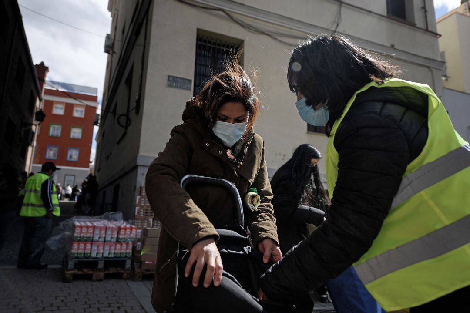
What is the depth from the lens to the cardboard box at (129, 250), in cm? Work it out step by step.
Edge pixels: (130, 241), (128, 257)
Physical span across the line of sight ~ 26.3 cm
Apparent span = sqrt((130 - 128)**2 + (257 - 241)**2) = 16 px
Focal length ~ 310 px
Distance from the camera = focal length * physical span / apparent span = 310 * 26.3 / 16 = 509.6 cm
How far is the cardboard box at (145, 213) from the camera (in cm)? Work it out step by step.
Edge pixels: (135, 214), (154, 214)
Physical span across the line of sight ~ 34.6 cm
Apparent span = 154 - 135 = 19 px
Distance from the camera = focal length * physical span / apparent span = 310 * 34.6 / 19 = 564.5 cm
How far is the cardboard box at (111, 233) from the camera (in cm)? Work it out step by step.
Edge pixels: (112, 222), (110, 242)
Physical span across the line of sight ~ 31.3 cm
Apparent span = sqrt((112 - 110)**2 + (242 - 222)**2) = 20 px
Distance from the camera = focal length * physical span / apparent span = 310 * 31.3 / 20 = 485.1 cm
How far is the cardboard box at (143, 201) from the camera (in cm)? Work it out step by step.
Edge pixels: (136, 204), (149, 204)
Physical span across the line of sight ~ 24.8 cm
Apparent span = 149 - 136 = 13 px
Distance from the camera = focal length * physical span / apparent span = 310 * 24.8 / 13 = 591.4 cm
